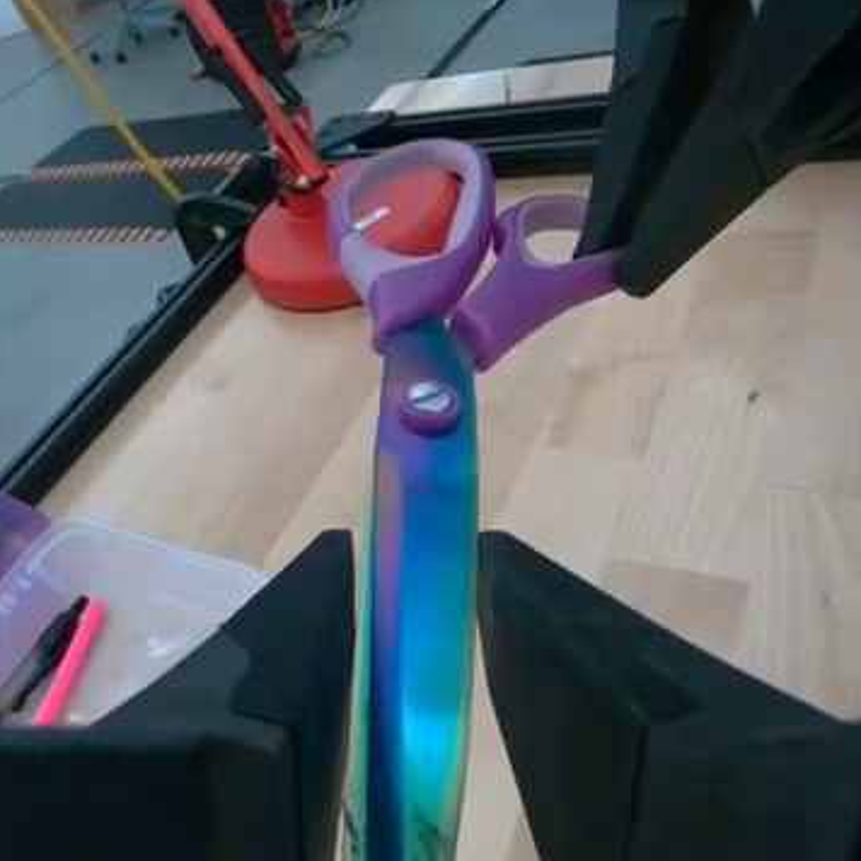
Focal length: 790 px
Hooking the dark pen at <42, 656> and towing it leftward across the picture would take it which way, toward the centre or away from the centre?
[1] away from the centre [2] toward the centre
1
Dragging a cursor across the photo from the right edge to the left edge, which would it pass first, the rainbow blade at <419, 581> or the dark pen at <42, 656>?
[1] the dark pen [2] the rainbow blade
2
